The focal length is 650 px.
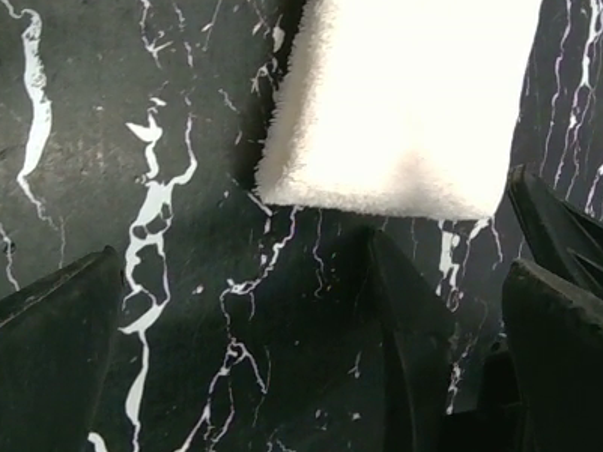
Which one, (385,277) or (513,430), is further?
(385,277)

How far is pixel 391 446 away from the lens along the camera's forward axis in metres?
0.29

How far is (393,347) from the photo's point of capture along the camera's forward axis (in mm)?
300

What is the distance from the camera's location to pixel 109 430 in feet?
0.82

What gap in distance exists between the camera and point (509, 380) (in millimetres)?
320

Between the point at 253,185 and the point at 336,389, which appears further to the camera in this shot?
the point at 336,389

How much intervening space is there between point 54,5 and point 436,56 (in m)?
0.16

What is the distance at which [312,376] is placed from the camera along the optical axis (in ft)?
1.07

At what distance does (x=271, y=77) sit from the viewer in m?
0.24

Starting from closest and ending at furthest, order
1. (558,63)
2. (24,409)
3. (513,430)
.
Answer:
1. (24,409)
2. (513,430)
3. (558,63)

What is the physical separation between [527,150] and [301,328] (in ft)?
0.63

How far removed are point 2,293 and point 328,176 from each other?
0.12 metres

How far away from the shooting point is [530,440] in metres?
0.27

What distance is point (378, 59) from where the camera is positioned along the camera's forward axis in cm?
24.9

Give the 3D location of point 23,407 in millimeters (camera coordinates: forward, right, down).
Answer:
(104, -43, 28)

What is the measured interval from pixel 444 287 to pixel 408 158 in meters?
0.13

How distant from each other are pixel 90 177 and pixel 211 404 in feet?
0.40

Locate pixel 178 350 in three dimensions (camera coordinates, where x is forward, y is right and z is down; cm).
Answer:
(26.1, -4.8, 4.9)

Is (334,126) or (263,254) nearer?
(334,126)

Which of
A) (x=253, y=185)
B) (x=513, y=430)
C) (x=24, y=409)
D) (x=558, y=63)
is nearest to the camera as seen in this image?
(x=24, y=409)

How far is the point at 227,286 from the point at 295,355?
6.4cm

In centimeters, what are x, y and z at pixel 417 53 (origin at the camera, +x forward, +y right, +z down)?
(26.5, 4.8, -7.2)

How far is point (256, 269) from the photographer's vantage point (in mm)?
274
